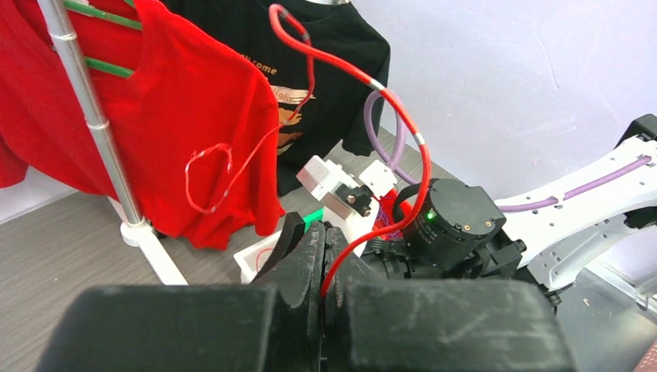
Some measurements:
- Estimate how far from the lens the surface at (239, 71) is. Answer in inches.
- 14.0 inches
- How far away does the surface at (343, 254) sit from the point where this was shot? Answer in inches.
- 4.0 inches
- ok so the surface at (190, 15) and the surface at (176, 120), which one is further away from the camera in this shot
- the surface at (190, 15)
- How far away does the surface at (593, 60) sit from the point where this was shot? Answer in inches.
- 25.4 inches
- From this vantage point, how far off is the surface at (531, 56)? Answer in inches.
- 27.8 inches
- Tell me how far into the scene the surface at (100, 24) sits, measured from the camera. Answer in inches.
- 13.6 inches
